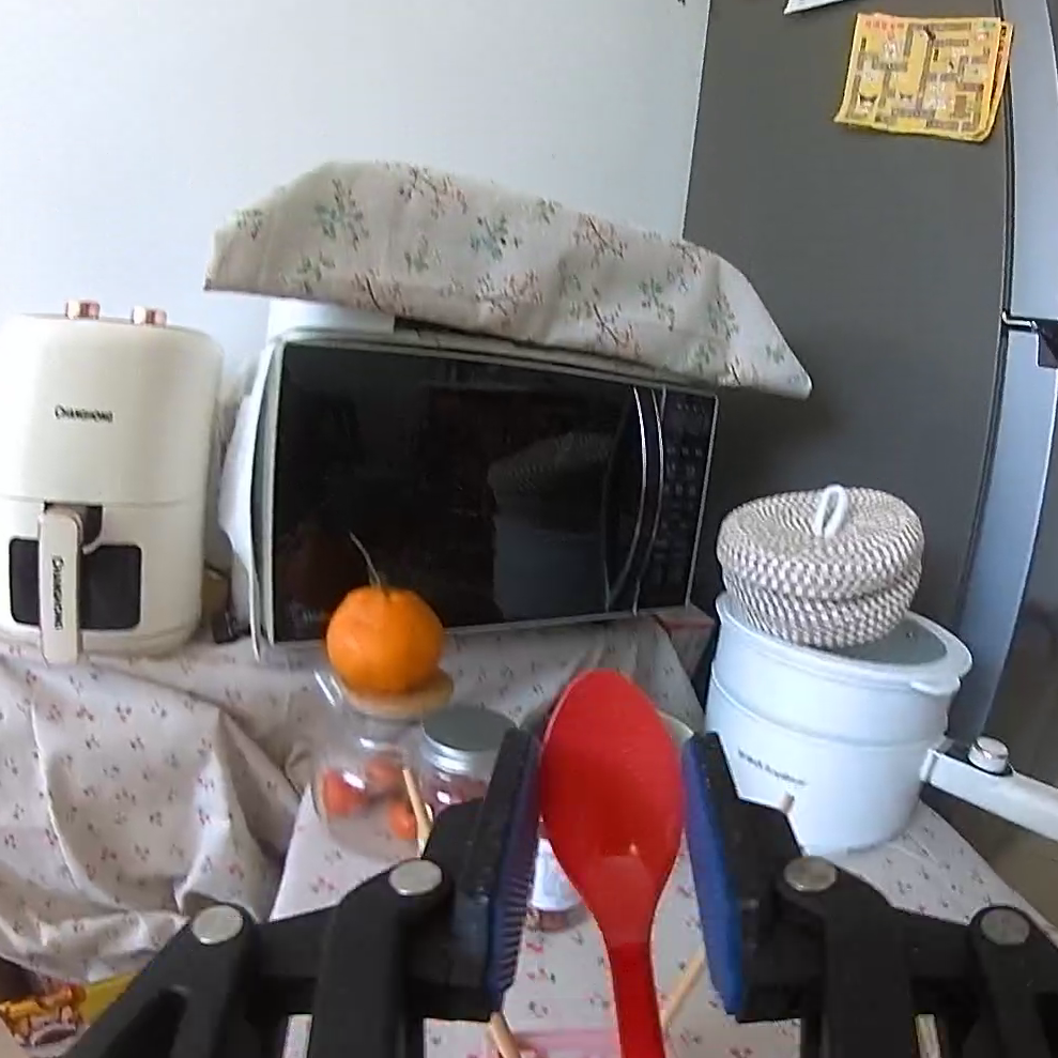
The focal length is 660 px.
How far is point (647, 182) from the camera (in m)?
0.898
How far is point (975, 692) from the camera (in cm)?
62.7
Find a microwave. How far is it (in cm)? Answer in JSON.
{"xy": [478, 492], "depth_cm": 55.9}
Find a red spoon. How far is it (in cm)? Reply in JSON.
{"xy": [623, 833], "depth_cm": 11.4}
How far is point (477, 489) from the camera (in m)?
0.558
